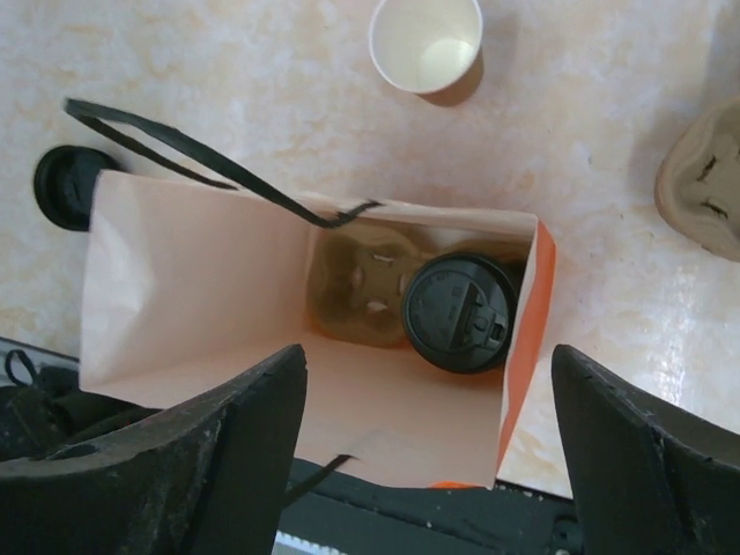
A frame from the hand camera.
end effector to the bag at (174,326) axial:
0.094 meters
side shift to align with the bag:
0.159 meters to the left
tool tip to the black lid at (464,289):
0.195 meters
